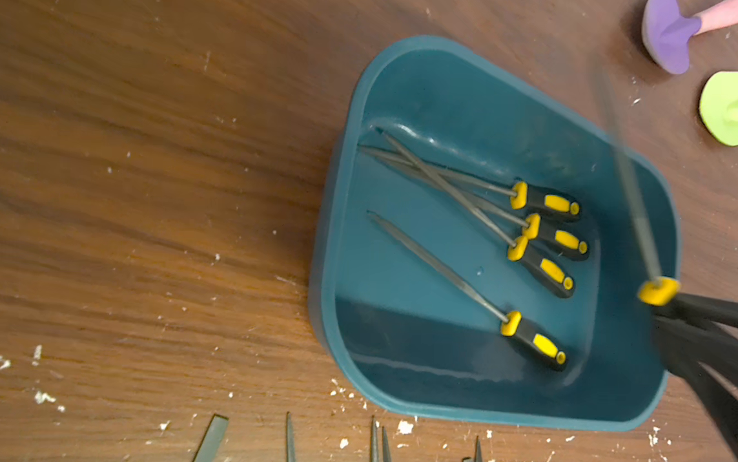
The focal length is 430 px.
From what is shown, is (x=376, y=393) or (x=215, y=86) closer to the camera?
(x=376, y=393)

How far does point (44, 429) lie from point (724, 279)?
578 mm

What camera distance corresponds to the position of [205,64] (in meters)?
0.241

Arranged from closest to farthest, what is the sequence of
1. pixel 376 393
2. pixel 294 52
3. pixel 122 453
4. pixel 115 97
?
pixel 376 393, pixel 122 453, pixel 115 97, pixel 294 52

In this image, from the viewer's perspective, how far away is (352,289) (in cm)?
25.4

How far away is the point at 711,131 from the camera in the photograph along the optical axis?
429 millimetres

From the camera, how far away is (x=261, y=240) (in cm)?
23.9

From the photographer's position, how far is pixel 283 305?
0.239 meters

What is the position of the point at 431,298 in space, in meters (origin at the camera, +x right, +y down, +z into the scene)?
(0.041, 0.042, 0.273)

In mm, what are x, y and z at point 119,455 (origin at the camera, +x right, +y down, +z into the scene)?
(-110, 95, 203)

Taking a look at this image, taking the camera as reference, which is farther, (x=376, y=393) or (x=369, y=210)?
(x=369, y=210)

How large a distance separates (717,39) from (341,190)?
515mm

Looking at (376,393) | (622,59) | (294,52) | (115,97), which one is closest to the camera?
(376,393)

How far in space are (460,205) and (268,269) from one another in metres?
0.130

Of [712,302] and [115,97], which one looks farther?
[115,97]

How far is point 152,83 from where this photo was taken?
0.231 m

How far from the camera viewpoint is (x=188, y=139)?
0.233m

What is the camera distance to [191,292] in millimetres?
223

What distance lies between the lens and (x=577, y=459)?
31.1 centimetres

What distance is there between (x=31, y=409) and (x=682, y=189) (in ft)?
1.688

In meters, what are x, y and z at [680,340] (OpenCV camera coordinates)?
(0.151, 0.049, 0.187)

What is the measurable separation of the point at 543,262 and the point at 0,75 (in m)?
0.299

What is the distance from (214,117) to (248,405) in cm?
13.6
